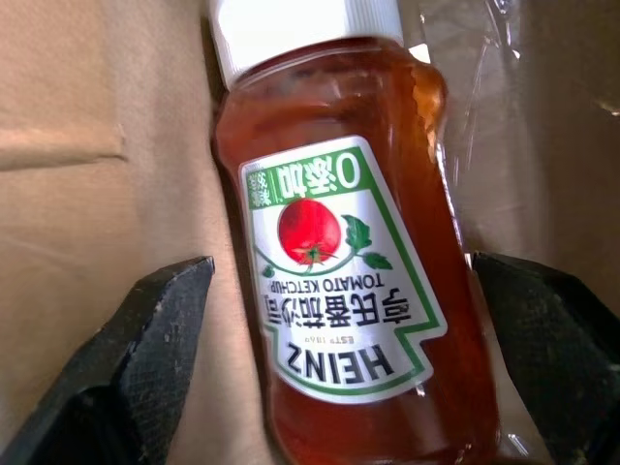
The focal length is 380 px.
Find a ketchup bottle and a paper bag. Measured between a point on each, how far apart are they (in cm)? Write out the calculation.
Ketchup bottle: at (339, 272), depth ≈ 9.3 cm
Paper bag: at (88, 116), depth ≈ 8.4 cm
Gap in the image plane ≈ 6.6 cm
Depth gap = 9.3 - 8.4 = 0.9 cm
Distance = √(gap in the image plane² + depth gap²) = √(6.6² + 0.9²) = 6.7 cm
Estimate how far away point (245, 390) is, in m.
0.111
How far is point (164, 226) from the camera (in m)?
0.100
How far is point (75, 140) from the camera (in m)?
0.081
